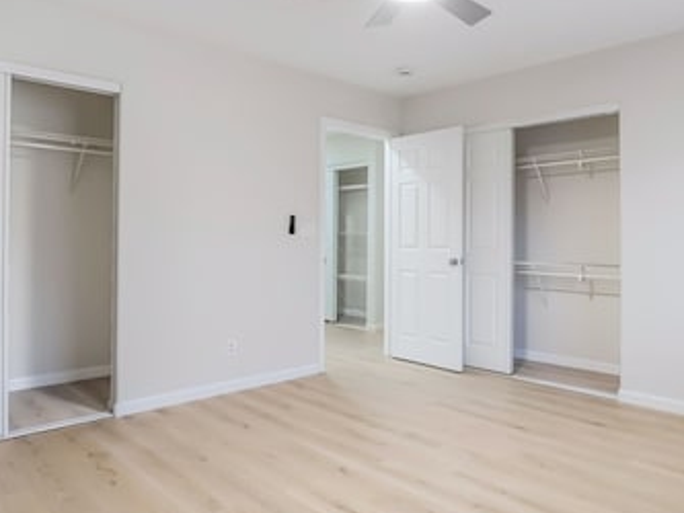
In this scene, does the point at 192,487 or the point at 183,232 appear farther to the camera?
the point at 183,232

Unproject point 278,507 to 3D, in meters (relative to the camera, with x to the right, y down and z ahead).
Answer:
(-0.27, 1.10, 2.66)

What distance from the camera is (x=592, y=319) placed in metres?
5.04

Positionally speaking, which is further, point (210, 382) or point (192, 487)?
point (210, 382)

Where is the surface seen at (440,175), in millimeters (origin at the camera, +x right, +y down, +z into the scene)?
(924, -756, 5220)

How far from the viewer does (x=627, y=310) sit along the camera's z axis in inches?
161

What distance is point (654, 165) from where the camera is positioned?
12.8 feet

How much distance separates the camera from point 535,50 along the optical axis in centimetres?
420

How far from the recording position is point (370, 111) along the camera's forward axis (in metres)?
5.47

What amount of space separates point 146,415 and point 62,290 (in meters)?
1.64

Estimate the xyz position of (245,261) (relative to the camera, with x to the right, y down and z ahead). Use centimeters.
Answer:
(-74, 3, 463)

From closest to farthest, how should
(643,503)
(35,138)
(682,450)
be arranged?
(643,503) < (682,450) < (35,138)

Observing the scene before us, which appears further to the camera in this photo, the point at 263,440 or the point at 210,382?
the point at 210,382

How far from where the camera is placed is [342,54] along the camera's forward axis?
14.4 feet

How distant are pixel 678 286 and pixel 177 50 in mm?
3880

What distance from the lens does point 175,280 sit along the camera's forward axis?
425cm

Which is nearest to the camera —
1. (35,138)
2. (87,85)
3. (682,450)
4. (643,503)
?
(643,503)

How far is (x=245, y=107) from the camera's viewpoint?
4.55 m

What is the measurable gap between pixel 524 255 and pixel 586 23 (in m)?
2.42

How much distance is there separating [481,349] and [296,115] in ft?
8.64

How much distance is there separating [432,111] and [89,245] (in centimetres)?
330

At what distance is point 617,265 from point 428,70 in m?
2.33

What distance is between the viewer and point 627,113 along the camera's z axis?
4016 mm
